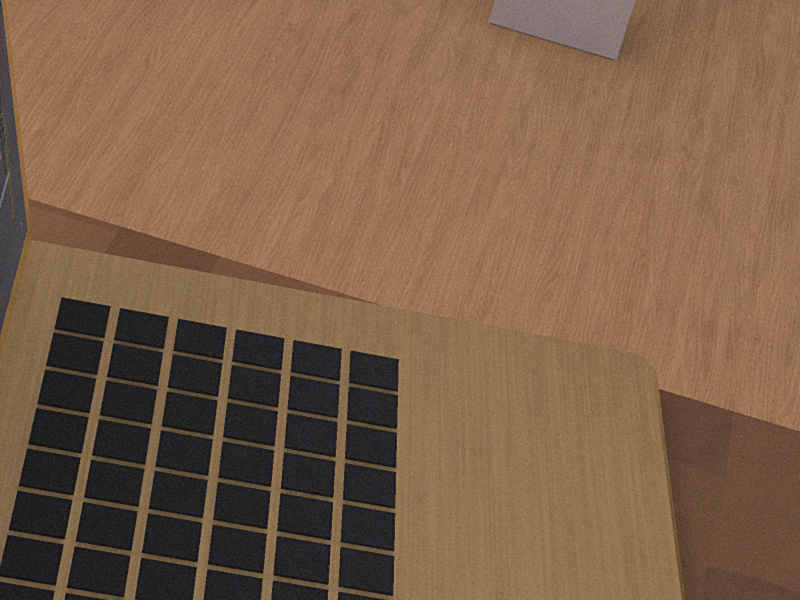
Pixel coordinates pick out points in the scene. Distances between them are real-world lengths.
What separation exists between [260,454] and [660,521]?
127 millimetres

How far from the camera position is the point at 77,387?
70.1cm

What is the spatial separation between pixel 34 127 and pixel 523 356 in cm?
138.1

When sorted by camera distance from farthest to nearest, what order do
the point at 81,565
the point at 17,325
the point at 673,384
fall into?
the point at 673,384 > the point at 17,325 > the point at 81,565

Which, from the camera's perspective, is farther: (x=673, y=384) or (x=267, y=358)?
(x=673, y=384)

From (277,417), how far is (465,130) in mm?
1550

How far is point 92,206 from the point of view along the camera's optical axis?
200.5 centimetres

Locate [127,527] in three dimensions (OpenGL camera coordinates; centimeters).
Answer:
(-7.8, -6.5, -65.6)

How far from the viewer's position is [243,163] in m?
2.11

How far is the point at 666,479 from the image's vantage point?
2.396ft

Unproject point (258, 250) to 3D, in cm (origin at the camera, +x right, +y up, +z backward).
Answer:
(-12.4, 4.3, -200.6)

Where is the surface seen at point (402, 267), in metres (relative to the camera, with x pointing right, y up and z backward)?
(0.002, 0.029, -2.034)

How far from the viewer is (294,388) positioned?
724 millimetres

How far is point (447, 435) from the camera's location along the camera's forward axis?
0.72 metres

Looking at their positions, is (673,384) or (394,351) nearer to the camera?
(394,351)

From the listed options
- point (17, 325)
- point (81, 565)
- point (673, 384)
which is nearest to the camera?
point (81, 565)

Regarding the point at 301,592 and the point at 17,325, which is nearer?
the point at 301,592

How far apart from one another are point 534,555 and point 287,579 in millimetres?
79

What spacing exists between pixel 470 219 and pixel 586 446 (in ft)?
4.56

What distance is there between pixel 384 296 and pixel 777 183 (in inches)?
20.03

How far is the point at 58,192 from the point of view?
2010mm

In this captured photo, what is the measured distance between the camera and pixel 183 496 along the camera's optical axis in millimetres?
672

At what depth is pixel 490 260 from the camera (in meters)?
2.07
